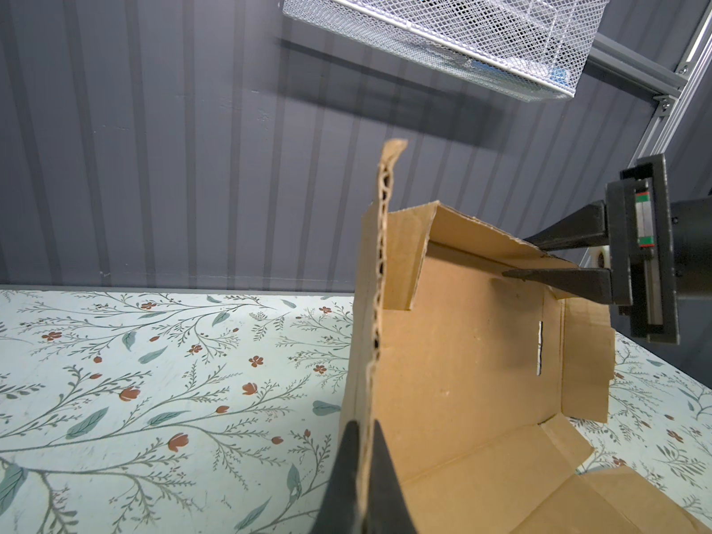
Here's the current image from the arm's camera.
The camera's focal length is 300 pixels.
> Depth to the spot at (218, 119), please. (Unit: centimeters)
41.0 centimeters
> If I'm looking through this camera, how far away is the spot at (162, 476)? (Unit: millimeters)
229 millimeters
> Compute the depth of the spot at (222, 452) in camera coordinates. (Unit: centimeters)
25.3 centimeters
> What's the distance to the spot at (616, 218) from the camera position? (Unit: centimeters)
18.1 centimeters
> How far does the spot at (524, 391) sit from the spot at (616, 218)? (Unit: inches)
6.4 inches
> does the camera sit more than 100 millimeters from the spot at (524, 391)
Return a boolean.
true
